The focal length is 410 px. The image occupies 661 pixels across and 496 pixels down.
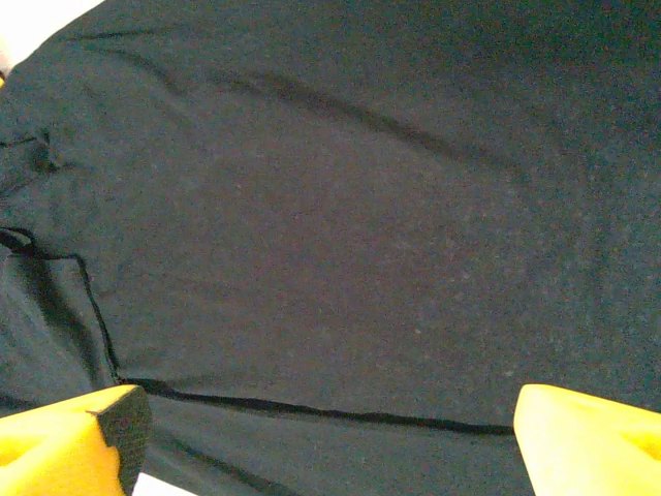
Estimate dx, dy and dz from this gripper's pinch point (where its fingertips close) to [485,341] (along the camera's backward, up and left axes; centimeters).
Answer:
(-12.4, -1.2, -8.3)

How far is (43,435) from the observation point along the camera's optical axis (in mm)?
70

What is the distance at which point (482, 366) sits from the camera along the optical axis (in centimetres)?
21.9

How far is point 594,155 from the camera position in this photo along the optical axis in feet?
0.608

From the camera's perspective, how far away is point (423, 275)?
0.743 feet

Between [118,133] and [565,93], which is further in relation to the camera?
[118,133]

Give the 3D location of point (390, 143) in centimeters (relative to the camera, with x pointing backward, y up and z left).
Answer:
(-22.4, 6.0, -3.3)

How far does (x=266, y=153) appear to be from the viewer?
0.258m

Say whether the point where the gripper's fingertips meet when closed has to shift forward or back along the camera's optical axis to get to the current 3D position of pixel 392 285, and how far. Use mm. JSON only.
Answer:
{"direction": "forward", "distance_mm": 141}

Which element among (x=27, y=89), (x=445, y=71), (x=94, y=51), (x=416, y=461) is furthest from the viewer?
(x=27, y=89)

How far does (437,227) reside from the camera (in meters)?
0.220

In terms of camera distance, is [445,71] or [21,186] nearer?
[445,71]

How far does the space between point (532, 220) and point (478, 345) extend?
0.072m

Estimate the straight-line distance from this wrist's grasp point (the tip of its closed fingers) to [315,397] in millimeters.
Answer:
183

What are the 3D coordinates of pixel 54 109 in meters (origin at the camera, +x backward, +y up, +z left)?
(-0.338, 0.121, 0.233)

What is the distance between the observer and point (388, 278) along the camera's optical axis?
0.772 feet

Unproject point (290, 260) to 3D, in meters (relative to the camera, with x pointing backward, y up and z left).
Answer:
(-0.261, -0.005, 0.026)

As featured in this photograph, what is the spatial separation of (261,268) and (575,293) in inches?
7.15

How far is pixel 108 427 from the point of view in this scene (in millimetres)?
79

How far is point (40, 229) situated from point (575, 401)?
42.3 centimetres

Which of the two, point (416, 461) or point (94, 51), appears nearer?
point (416, 461)

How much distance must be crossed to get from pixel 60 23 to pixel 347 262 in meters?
0.307

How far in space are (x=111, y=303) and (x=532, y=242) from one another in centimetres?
31.9

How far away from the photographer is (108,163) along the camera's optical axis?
319 millimetres

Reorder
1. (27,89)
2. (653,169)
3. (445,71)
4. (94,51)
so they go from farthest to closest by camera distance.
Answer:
(27,89) → (94,51) → (445,71) → (653,169)

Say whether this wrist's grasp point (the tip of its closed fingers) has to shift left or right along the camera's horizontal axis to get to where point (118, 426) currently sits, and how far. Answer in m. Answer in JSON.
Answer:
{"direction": "left", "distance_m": 0.044}

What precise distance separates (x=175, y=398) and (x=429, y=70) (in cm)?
29.5
